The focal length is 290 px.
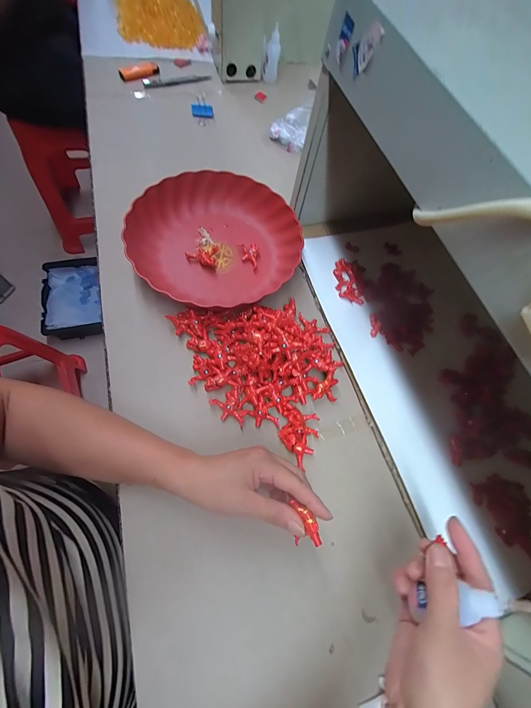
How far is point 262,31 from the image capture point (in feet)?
1.867

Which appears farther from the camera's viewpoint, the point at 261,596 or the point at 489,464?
the point at 489,464

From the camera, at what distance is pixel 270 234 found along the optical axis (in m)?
0.482

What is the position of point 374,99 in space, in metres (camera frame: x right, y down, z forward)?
(0.092, -0.214, 0.244)

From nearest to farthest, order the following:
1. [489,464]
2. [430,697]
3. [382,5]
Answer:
[430,697] < [382,5] < [489,464]

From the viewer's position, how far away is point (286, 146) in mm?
579

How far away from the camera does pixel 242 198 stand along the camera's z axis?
0.482 meters

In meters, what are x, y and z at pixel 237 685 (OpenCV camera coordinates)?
(-0.027, 0.315, 0.275)

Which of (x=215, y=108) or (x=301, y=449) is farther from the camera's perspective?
(x=215, y=108)

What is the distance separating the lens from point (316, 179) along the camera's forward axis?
0.411 metres

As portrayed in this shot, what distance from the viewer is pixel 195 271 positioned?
1.479 ft

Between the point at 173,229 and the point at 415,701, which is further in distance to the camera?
the point at 173,229

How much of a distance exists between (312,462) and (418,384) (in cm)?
18.2

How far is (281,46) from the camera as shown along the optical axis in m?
0.607

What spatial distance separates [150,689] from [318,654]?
0.160m

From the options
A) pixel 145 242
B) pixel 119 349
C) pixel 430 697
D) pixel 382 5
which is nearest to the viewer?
pixel 430 697

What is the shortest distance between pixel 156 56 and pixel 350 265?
82.8 centimetres

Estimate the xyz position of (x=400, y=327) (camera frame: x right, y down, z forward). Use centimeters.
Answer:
(19.9, -3.9, 42.6)

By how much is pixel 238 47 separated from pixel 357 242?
1.601 ft

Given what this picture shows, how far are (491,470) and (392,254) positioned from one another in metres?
0.340

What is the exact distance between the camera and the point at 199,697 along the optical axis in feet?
0.879

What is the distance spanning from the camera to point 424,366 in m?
0.408

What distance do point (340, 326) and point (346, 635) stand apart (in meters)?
0.348
